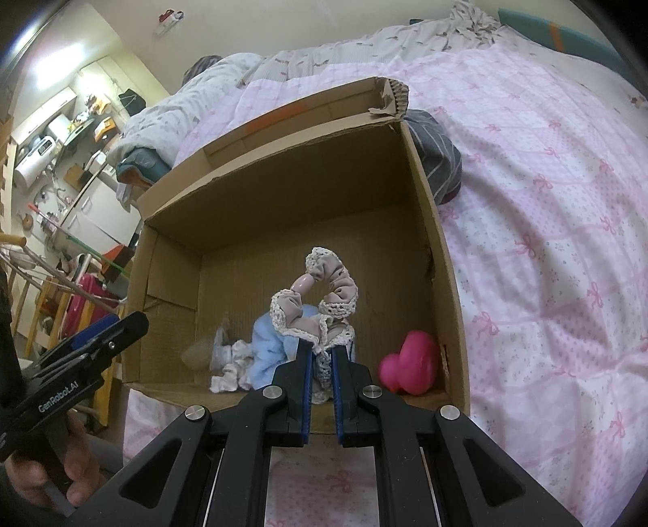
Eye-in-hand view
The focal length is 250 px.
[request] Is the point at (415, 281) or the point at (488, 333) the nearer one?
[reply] the point at (488, 333)
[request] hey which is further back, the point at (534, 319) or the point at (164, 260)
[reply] the point at (164, 260)
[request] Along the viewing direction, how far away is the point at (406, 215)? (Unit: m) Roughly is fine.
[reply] 0.23 m
